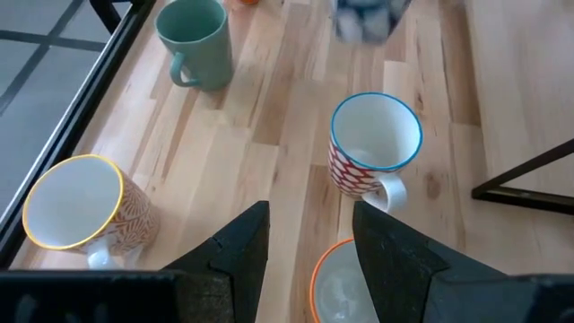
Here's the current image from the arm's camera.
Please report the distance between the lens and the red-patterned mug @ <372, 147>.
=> 322 mm
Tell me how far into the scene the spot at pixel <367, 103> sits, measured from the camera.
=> 291 mm
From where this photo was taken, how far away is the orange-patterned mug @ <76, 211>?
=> 262 mm
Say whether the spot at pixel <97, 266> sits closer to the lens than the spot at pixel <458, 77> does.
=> yep
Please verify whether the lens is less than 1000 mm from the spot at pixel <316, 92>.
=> yep
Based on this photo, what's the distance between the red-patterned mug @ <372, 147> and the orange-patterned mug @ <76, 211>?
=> 299 mm
